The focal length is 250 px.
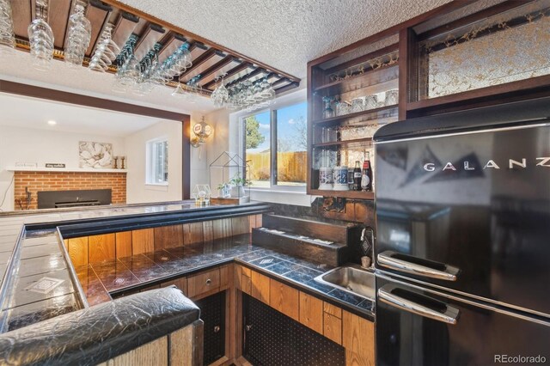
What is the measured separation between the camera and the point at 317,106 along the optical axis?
1.99 m

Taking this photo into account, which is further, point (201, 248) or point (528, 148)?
point (201, 248)

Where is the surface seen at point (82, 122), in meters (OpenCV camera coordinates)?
(-3.33, -1.05, 4.39)

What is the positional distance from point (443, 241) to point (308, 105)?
135 centimetres

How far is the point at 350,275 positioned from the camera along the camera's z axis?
5.70 ft

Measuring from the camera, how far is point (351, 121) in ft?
6.30

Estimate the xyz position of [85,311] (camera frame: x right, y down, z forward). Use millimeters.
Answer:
(-278, 189, 374)

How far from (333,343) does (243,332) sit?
82cm

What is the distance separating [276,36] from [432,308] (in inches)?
63.4

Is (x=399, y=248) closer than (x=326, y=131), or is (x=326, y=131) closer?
(x=399, y=248)

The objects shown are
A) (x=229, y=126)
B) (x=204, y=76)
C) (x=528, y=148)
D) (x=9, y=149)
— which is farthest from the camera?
(x=9, y=149)

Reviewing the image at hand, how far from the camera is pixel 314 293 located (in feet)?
4.49

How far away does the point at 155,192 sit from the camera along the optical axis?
4.31 m

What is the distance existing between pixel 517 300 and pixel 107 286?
5.80ft

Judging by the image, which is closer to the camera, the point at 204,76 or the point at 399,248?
the point at 399,248

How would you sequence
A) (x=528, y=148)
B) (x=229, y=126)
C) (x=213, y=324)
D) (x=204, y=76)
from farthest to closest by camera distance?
(x=229, y=126), (x=204, y=76), (x=213, y=324), (x=528, y=148)

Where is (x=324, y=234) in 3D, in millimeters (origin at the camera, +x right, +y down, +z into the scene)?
(372, 392, 1916)

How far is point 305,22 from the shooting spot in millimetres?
1430

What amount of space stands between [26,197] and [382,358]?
618 centimetres

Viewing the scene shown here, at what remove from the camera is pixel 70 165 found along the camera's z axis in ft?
17.1

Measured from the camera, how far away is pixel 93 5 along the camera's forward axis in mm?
1270

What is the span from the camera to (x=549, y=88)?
42.0 inches

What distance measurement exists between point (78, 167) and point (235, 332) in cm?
529
